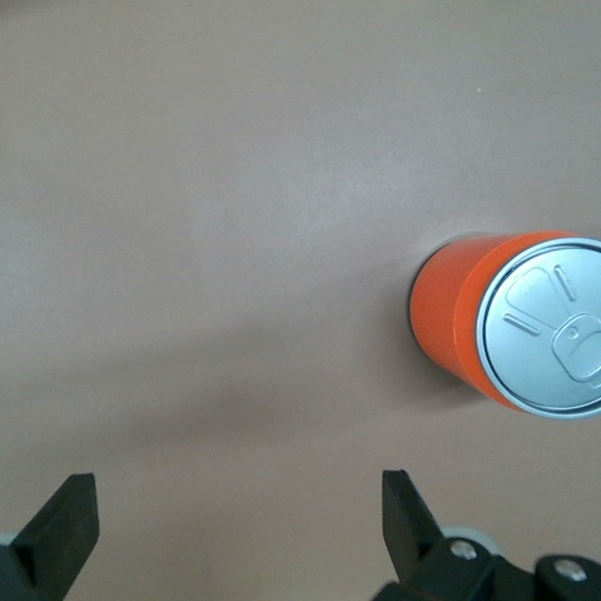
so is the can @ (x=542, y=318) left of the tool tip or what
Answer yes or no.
no
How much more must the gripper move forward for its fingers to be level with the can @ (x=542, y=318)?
The can @ (x=542, y=318): 0.268m.
